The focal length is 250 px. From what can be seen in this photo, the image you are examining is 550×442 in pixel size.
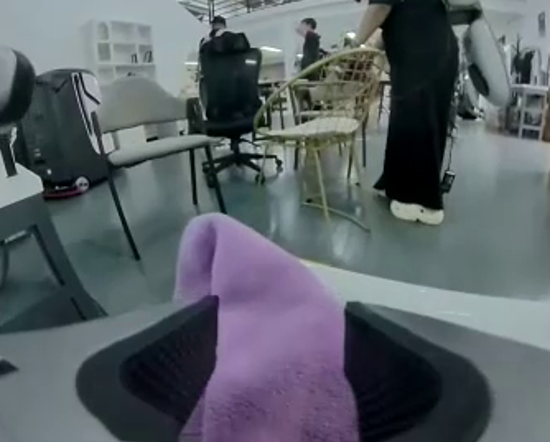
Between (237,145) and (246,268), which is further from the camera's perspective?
(237,145)

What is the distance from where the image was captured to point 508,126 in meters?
2.711

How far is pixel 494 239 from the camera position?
0.903 meters

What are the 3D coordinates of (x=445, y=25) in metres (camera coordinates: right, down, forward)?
(0.705, -0.776, 0.690)

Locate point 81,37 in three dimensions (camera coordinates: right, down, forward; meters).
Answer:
(-2.459, -2.152, 2.106)

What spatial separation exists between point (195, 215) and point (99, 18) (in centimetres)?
320.9

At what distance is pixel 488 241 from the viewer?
2.964 ft

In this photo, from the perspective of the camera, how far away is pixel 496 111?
9.933ft

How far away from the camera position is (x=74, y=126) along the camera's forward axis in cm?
167.4

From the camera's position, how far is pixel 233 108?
70.95 inches

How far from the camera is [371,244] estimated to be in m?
1.016

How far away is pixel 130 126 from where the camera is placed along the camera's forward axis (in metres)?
1.081

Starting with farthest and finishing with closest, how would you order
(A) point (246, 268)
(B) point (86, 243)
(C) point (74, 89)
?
(C) point (74, 89) → (B) point (86, 243) → (A) point (246, 268)

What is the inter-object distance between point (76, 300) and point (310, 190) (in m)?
1.290

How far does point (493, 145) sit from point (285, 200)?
104.81 inches

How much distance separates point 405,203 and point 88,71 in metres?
2.668

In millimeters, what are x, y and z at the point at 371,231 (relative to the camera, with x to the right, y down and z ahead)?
(439, 57, 1094)

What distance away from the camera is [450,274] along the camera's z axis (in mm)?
796

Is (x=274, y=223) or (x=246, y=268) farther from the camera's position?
(x=274, y=223)

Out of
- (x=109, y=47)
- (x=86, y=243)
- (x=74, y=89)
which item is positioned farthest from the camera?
(x=109, y=47)

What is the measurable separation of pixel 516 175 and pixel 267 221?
197.2 cm

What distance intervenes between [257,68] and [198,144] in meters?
1.093

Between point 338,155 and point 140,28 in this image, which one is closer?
point 338,155
